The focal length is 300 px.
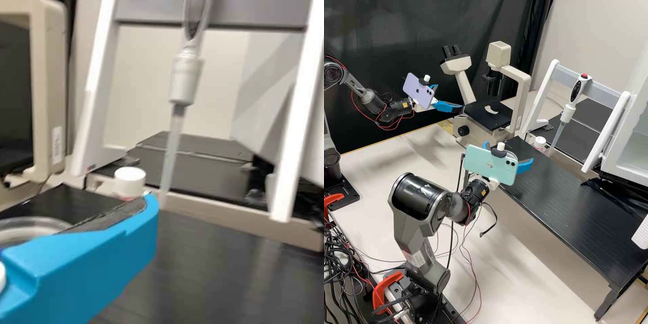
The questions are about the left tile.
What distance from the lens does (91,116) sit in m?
0.430

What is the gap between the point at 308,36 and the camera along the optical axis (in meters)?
0.355

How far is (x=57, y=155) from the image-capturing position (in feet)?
1.430

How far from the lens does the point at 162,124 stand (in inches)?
47.86

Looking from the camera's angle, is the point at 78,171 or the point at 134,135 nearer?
the point at 78,171

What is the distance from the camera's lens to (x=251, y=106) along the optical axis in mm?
564

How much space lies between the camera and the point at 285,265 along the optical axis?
0.276 metres

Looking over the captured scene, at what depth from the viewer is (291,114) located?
354 mm

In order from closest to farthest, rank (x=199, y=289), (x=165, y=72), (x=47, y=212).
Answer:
(x=199, y=289)
(x=47, y=212)
(x=165, y=72)

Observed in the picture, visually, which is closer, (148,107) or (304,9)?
(304,9)

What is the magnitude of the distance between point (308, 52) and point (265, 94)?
155 millimetres

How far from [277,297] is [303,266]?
59 millimetres

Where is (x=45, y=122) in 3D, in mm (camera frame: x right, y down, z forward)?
(-151, -52, 391)

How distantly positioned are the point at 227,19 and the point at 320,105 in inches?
6.04

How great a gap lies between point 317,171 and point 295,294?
6.73 inches

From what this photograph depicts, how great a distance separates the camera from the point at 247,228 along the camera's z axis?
41.4cm

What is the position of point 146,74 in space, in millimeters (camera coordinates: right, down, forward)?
(-59, -344, 1188)

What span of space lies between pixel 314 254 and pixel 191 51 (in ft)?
0.838

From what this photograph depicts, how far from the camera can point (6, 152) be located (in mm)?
482

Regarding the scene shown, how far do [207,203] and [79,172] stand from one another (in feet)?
0.635

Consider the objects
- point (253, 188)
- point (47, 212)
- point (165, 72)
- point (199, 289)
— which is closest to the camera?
point (199, 289)

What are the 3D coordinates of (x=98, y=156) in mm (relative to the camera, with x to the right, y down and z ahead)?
(-102, -8, 484)

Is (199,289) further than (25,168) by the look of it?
No
